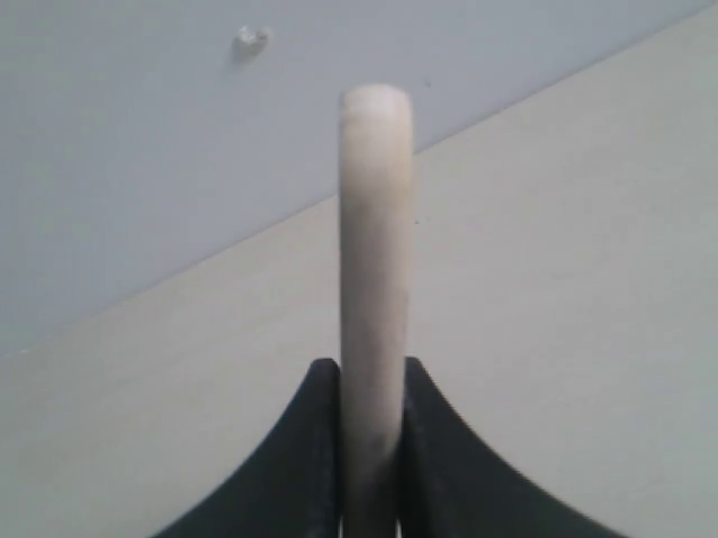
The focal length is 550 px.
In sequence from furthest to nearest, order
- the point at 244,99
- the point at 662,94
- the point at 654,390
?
the point at 244,99 → the point at 662,94 → the point at 654,390

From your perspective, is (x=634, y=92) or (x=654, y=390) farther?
(x=634, y=92)

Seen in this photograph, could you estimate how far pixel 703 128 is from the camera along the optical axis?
0.910ft

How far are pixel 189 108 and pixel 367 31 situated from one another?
0.13m

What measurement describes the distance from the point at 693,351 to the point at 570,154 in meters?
0.14

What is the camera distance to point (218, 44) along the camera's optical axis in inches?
13.25

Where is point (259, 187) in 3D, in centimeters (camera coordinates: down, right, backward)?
(-4.5, -7.3, -41.2)

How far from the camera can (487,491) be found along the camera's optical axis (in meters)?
0.07

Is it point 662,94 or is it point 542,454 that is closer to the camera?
point 542,454

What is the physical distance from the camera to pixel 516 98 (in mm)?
370

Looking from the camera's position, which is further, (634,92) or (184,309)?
(184,309)

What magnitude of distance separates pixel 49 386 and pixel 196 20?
305 millimetres

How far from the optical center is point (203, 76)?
13.85 inches

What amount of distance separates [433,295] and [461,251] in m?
0.03

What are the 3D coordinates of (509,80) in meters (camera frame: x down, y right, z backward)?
(-0.109, 0.099, -0.361)

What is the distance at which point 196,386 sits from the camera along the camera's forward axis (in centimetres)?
34.8

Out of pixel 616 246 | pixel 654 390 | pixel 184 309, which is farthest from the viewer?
pixel 184 309

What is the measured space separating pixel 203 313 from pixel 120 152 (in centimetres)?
12.7

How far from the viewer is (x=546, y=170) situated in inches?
12.38

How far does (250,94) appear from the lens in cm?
36.0

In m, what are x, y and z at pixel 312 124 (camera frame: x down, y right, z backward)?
(-0.084, -0.030, -0.376)

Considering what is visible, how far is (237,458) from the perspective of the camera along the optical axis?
11.44 inches
